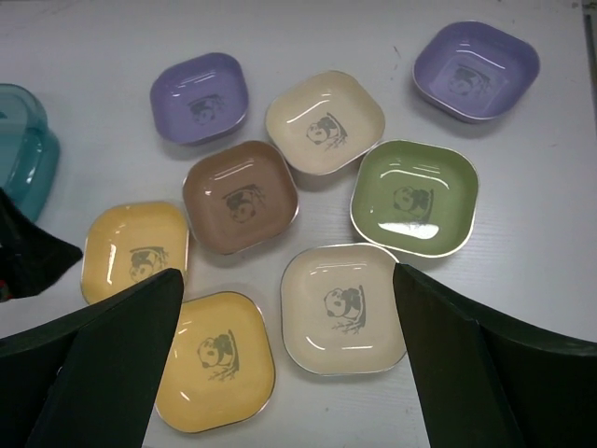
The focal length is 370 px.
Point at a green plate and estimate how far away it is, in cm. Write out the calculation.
Position in the image: (415, 189)
Endpoints: (356, 183), (474, 212)
Span in the image = sqrt((474 - 356)**2 + (212 - 183)**2) = 122 px
Physical span ~ 14.4 cm
Depth = focal length * physical span / span in the image = 370 * 14.4 / 122 = 43.7 cm
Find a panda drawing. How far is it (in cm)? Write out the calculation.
Position in the image: (345, 303)
Endpoints: (343, 290), (347, 332)
Span in the image = sqrt((347 - 343)**2 + (332 - 290)**2) = 42 px
Physical span ~ 5.0 cm
Depth = focal length * physical span / span in the image = 370 * 5.0 / 42 = 44.0 cm
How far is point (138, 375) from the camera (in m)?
0.109
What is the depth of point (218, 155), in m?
0.501
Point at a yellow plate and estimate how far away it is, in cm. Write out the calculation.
Position in the image: (218, 378)
Endpoints: (194, 301), (225, 425)
Span in the image = sqrt((225 - 194)**2 + (425 - 301)**2) = 128 px
Physical span ~ 14.5 cm
Depth = focal length * physical span / span in the image = 370 * 14.5 / 128 = 41.9 cm
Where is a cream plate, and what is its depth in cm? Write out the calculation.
Position in the image: (340, 324)
Endpoints: (335, 245), (347, 374)
Span in the image = sqrt((347 - 335)**2 + (374 - 245)**2) = 130 px
Physical span ~ 14.9 cm
Depth = focal length * physical span / span in the image = 370 * 14.9 / 130 = 42.4 cm
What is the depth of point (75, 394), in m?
0.079
